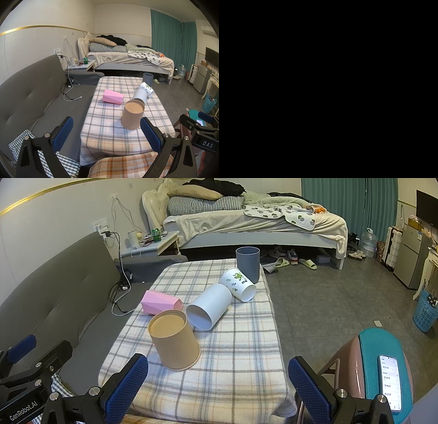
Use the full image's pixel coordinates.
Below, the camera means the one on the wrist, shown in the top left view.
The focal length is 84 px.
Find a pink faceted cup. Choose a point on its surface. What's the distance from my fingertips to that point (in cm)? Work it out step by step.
Where the fingertips would meet: at (106, 115), depth ≈ 13.1 cm
Pink faceted cup: at (113, 96), depth ≈ 40.0 cm
Forward = object depth − fingertip depth = 40.0 − 13.1 = 26.9 cm
Right of the fingertips ≈ 3.3 cm
Down from the fingertips ≈ -2.1 cm
Distance = √(forward² + right² + down²) = √(26.9² + 3.3² + (-2.1)²) = 27.2 cm
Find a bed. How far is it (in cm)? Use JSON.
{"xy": [130, 60], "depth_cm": 152.9}
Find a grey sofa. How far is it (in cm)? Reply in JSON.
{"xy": [34, 96], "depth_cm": 53.3}
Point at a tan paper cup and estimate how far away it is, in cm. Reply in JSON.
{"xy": [132, 114], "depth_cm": 26.0}
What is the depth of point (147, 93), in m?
0.44
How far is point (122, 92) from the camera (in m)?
0.52
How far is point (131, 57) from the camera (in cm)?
150.7
